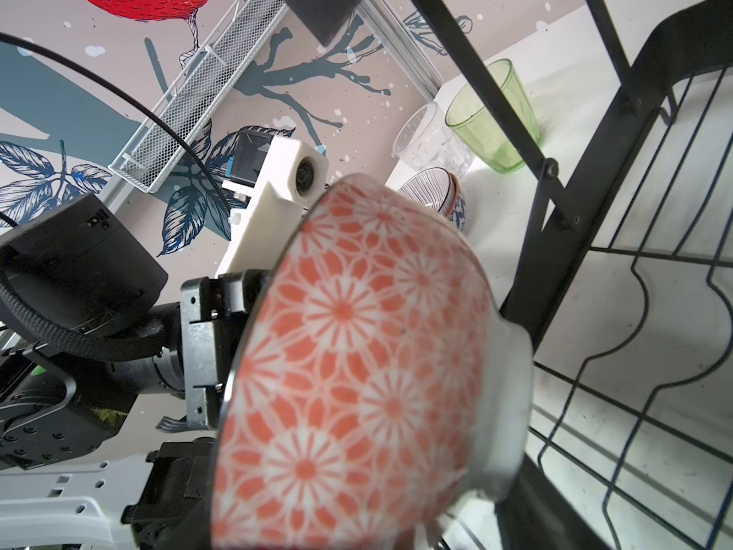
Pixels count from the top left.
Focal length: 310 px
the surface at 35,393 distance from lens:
18.7 cm
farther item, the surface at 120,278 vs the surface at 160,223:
the surface at 160,223
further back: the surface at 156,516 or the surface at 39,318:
the surface at 39,318
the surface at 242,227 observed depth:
17.3 cm
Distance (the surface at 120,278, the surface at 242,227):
7.3 cm
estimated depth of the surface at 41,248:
15.3 cm
